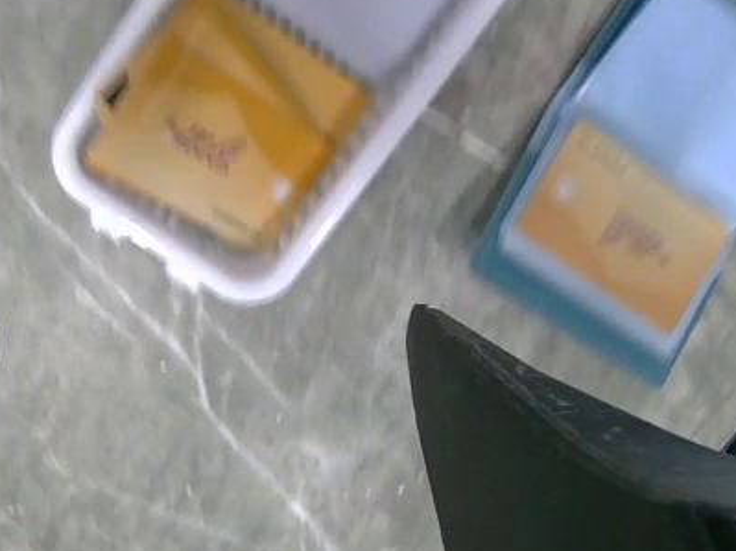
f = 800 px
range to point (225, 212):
315mm
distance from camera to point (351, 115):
323mm
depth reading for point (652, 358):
363mm
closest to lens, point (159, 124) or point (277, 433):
point (159, 124)
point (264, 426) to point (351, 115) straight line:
147mm
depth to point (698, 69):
344mm
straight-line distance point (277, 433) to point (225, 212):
113mm
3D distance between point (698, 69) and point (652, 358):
121mm
